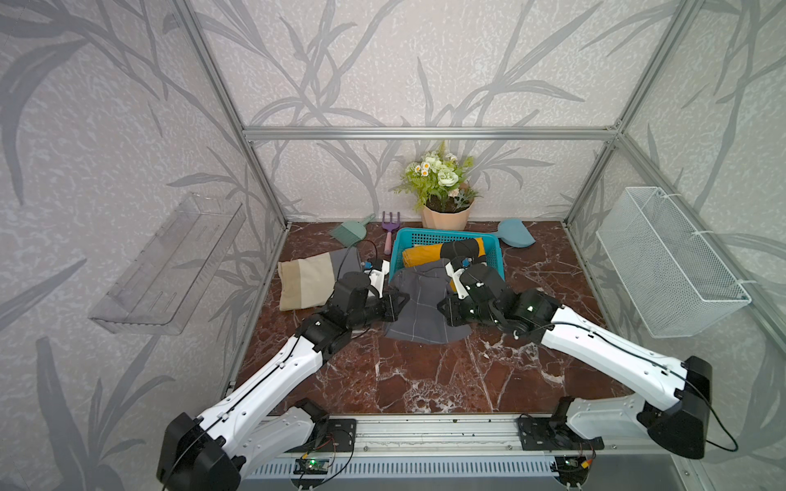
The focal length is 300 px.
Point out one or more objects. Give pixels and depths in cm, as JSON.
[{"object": "green toy dustpan", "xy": [349, 234], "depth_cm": 118.4}, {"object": "potted artificial flower plant", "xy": [436, 186], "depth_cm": 92.3}, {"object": "aluminium cage frame", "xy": [775, 311], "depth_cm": 55.8}, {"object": "blue toy scoop", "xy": [513, 232], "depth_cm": 119.1}]
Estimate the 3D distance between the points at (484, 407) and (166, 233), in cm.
88.6
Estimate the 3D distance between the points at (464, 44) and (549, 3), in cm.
21.3
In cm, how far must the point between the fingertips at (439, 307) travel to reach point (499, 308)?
22.5
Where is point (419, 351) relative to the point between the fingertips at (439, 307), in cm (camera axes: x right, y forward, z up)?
-4.5, 15.2, -16.2
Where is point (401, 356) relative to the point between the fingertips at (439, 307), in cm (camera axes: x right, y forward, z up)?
-9.8, 13.9, -17.2
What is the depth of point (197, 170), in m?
0.799
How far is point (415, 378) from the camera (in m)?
0.841
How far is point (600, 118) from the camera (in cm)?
95.3
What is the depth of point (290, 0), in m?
0.725
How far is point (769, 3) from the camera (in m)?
0.578
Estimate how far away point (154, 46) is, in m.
0.667
